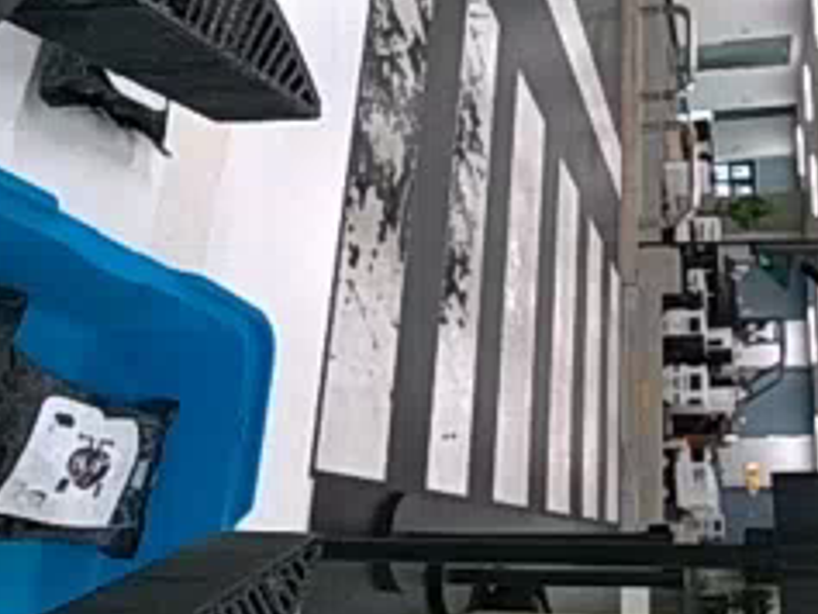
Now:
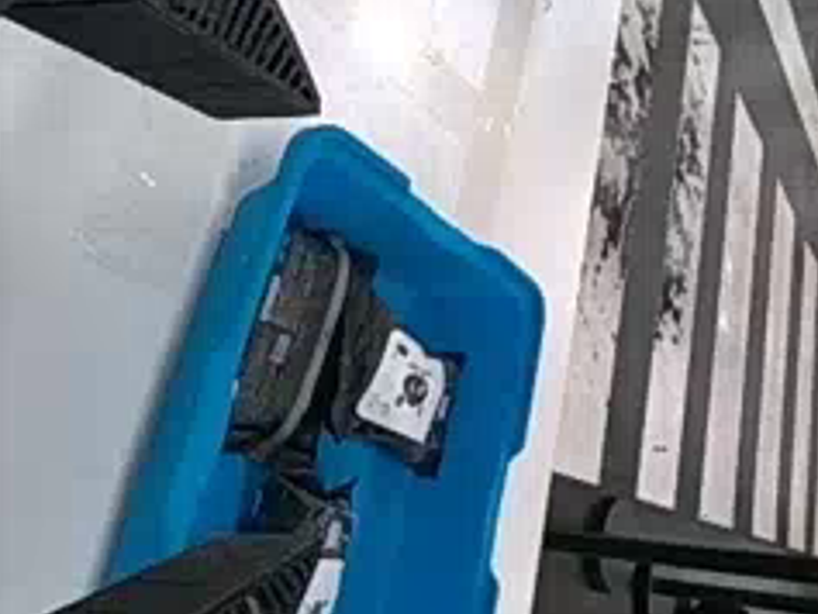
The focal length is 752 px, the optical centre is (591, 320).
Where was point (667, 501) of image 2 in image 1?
[459, 488]
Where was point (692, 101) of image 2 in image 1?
[470, 76]
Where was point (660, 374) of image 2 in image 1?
[447, 359]
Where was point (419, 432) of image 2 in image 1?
[98, 516]
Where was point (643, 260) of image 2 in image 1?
[424, 242]
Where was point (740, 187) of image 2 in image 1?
[523, 165]
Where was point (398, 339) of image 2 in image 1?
[57, 407]
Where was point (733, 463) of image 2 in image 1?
[525, 442]
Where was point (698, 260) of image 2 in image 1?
[482, 240]
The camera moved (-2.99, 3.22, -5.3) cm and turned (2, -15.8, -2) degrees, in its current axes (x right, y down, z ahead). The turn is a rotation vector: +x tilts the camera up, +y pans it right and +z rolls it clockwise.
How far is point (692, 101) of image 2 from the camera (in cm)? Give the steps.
Same point in image 1: (470, 76)
Lens distortion: small
Without the rotation = (470, 76) rotated by (-2, 15.8, 2) degrees = (687, 105)
Shift in x = 687 − 692 = -5 px, too small to triangulate
Depth by eye ≈ 336.9 cm
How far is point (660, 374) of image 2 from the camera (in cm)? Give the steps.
Same point in image 1: (447, 359)
Lens distortion: small
Without the rotation = (447, 359) rotated by (-2, 15.8, 2) degrees = (654, 383)
Shift in y = 383 − 374 = 9 px, too small to triangulate
Depth by eye ≈ 298.1 cm
